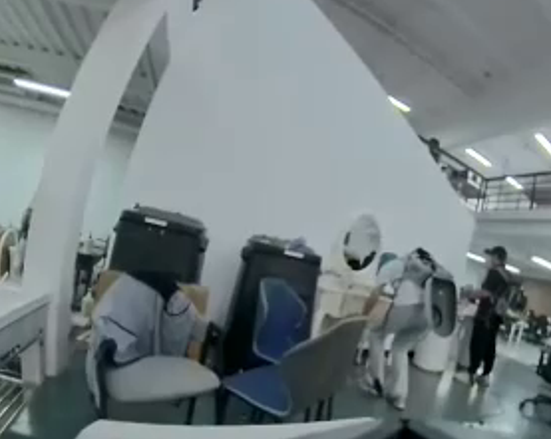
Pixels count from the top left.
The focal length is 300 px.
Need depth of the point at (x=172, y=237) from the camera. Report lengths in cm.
Roughly 197.4 centimetres
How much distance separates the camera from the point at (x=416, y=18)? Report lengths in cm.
Roughly 508.5 centimetres
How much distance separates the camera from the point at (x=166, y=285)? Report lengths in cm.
Roughly 145.9 centimetres
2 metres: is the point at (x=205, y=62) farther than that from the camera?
Yes
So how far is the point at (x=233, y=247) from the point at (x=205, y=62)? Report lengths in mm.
Roughly 1652 millimetres
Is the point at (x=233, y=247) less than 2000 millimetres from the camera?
No
